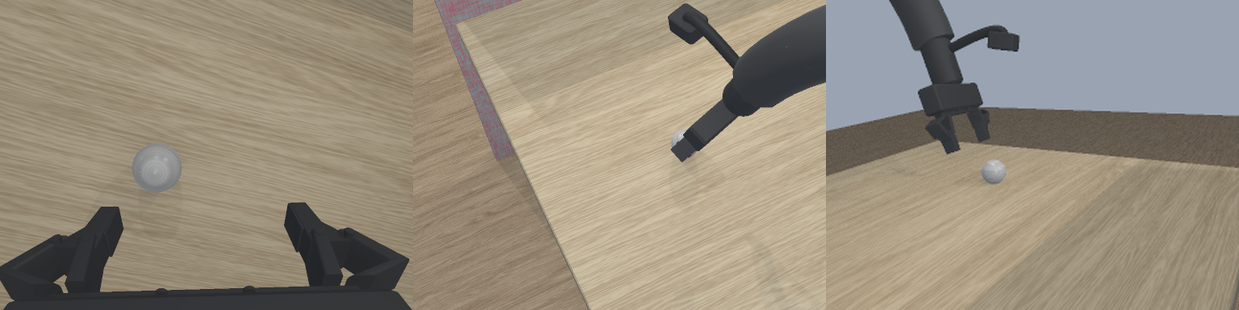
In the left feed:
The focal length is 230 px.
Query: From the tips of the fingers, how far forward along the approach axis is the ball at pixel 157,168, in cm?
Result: 3.6 centimeters in the pointing direction.
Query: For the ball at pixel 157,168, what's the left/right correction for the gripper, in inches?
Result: Estimate: 1.3 inches left.
